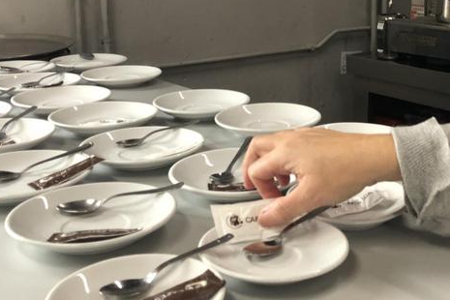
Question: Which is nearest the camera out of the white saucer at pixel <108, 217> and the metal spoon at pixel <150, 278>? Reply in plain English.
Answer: Should be the metal spoon.

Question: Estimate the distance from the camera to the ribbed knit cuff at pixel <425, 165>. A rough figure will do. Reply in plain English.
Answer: Roughly 762 mm from the viewpoint.

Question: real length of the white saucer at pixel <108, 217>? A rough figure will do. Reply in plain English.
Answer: Maybe 157 mm.

